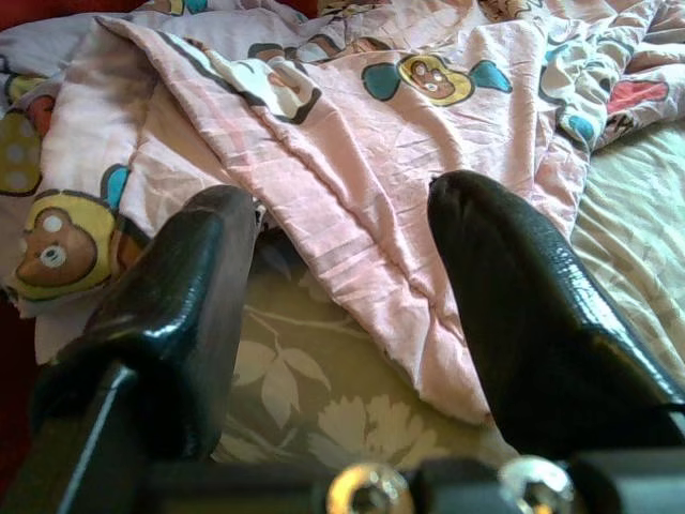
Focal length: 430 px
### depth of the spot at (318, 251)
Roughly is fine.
29 centimeters, roughly.

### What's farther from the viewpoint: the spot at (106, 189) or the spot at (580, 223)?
Farther: the spot at (580, 223)

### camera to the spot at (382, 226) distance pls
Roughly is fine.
The camera is 32 centimeters from the spot at (382, 226).

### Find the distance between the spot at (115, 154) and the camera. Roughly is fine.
That's 29 centimeters.

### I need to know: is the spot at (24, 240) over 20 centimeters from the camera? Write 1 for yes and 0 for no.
1

